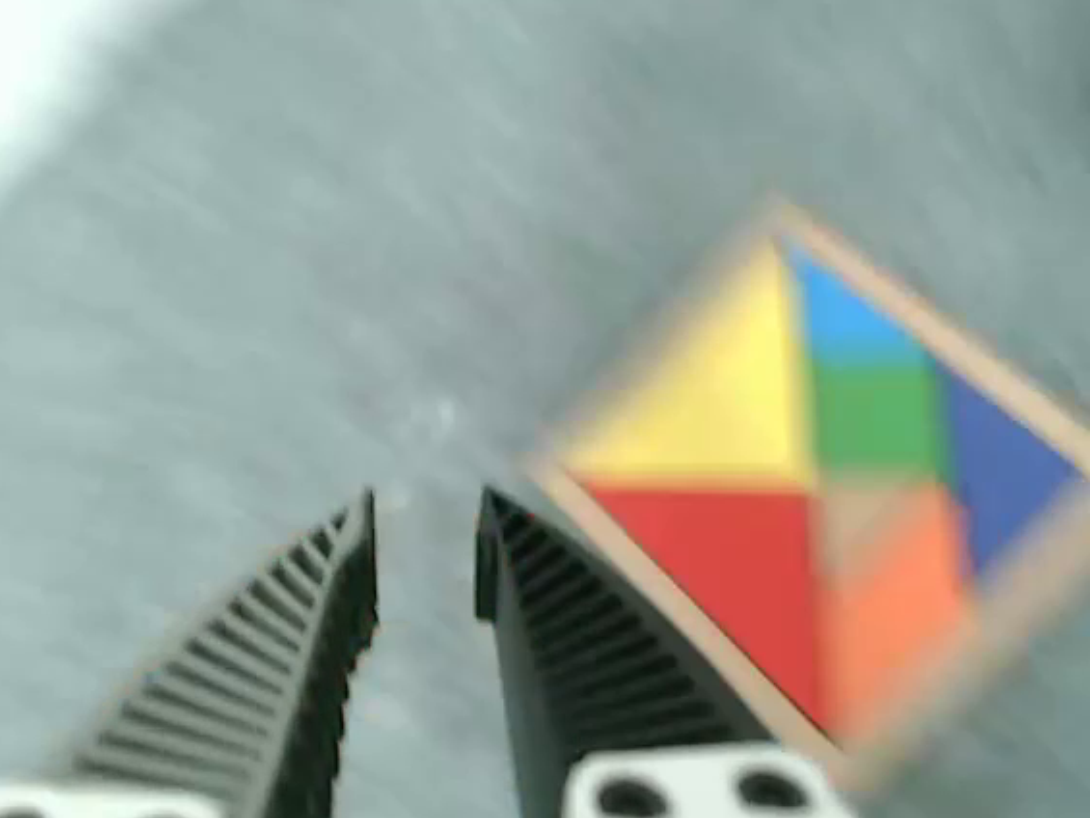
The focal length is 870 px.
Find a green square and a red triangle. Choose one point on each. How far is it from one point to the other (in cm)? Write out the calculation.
Green square: pixel (878, 409), depth ≈ 24.7 cm
Red triangle: pixel (732, 548), depth ≈ 25.1 cm
Difference across the image ≈ 5.7 cm
Depth difference = 25.1 - 24.7 = 0.4 cm
Distance = √(difference across the image² + depth difference²) = √(5.7² + 0.4²) = 5.7 cm
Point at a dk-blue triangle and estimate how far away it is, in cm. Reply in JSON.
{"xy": [1006, 471], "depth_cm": 23.5}
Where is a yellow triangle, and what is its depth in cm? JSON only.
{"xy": [714, 417], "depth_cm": 25.9}
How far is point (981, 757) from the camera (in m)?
0.23
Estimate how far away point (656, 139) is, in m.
0.28
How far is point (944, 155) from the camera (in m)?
0.26
